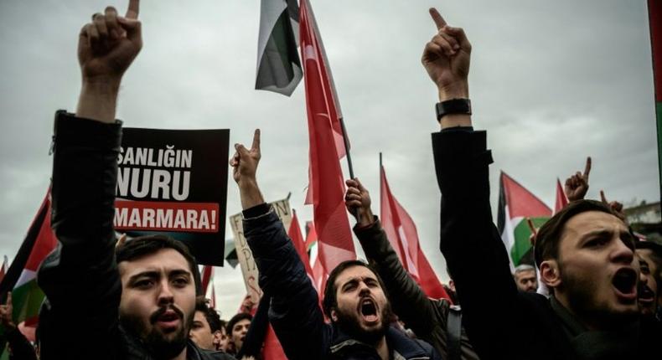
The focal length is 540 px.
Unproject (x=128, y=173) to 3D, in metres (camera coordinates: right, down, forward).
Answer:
(-1.49, -0.05, 3.95)

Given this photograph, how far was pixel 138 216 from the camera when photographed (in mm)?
3885

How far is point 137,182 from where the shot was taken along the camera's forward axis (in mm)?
3973

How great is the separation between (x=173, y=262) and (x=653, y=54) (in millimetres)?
2626

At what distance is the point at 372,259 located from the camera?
12.1 feet

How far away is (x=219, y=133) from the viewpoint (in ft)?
13.5

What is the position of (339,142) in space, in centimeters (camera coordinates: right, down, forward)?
(7, -31, 453)

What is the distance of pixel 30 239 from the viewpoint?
588cm

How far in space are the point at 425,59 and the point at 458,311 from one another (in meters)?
1.52

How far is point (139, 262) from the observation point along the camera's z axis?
2467 millimetres

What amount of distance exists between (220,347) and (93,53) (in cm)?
461

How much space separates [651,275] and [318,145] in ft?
8.13

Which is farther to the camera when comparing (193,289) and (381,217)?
(381,217)

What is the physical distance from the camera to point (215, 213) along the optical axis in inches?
155

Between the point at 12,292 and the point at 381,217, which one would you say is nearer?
the point at 12,292

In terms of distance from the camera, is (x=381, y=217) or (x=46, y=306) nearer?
(x=46, y=306)

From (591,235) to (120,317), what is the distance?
1.96m

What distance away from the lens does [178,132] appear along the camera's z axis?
412cm

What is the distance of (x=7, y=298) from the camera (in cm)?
573

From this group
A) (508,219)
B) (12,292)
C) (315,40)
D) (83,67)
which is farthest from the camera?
(508,219)

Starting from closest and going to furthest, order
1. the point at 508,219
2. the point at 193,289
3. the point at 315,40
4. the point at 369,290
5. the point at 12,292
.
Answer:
the point at 193,289, the point at 369,290, the point at 315,40, the point at 12,292, the point at 508,219

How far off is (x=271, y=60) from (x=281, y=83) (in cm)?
23

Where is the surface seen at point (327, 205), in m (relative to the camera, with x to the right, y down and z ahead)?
(-0.03, 0.19, 4.09)
